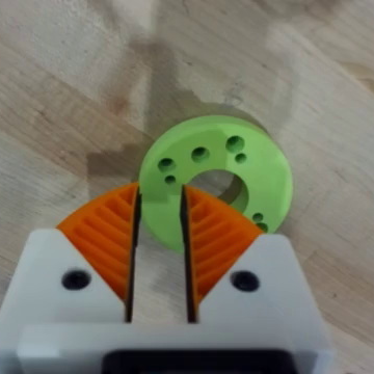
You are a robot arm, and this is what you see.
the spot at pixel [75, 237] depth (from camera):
159 mm
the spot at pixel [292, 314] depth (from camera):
121 mm
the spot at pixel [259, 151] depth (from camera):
205 mm
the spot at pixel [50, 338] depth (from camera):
107 mm
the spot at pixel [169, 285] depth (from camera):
272 mm
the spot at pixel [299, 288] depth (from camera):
132 mm
